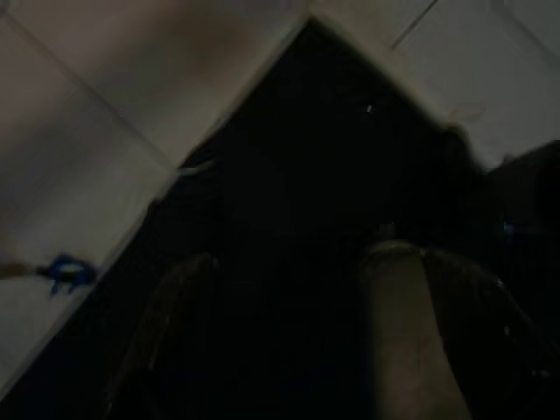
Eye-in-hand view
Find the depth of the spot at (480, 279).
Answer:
8.4 cm.
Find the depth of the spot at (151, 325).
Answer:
7.6 cm.
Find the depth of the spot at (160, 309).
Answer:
8.1 cm.
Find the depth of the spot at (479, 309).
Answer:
7.8 cm.
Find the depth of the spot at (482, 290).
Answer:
8.1 cm.
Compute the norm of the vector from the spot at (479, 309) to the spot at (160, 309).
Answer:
7.1 cm.
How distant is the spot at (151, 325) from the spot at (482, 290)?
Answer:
7.4 cm.
